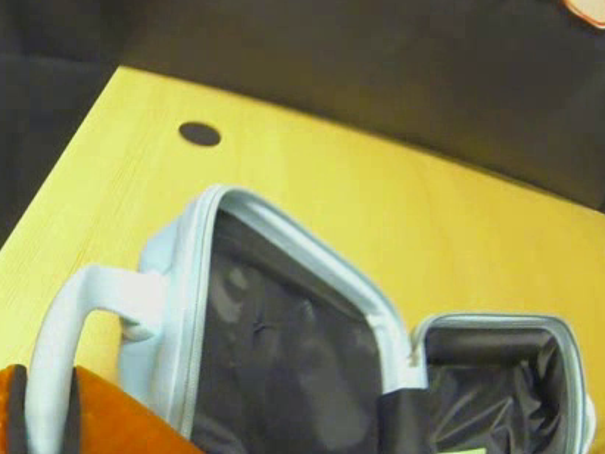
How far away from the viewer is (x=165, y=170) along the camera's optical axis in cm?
51.1

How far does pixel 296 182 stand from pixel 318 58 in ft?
0.72

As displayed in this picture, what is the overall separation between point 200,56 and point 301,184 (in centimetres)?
26.1

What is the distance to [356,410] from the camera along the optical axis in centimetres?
33.4

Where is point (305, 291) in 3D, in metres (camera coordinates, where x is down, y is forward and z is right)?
(0.052, 0.348, 0.004)

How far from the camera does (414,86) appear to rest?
700 mm

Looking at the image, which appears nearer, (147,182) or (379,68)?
(147,182)

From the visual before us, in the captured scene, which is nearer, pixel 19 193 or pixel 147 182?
pixel 147 182

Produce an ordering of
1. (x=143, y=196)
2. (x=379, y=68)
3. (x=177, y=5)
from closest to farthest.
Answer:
(x=143, y=196)
(x=177, y=5)
(x=379, y=68)

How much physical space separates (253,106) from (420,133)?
293 millimetres

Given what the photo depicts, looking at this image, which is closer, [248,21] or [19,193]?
[248,21]

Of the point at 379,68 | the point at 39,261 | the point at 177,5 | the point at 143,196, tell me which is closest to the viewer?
the point at 39,261

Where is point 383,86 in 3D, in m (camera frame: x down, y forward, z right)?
(-0.227, 0.698, 0.140)

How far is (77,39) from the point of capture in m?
0.58

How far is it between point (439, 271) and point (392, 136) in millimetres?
300

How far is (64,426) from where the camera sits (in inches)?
3.99

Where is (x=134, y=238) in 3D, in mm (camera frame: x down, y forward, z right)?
(13, 428, -159)

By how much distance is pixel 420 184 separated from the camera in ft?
2.30

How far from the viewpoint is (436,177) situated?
737mm

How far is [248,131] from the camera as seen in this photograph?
2.063ft

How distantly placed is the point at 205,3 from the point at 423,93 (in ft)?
1.20

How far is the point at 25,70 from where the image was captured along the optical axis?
59.5 centimetres

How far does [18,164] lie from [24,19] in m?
0.32
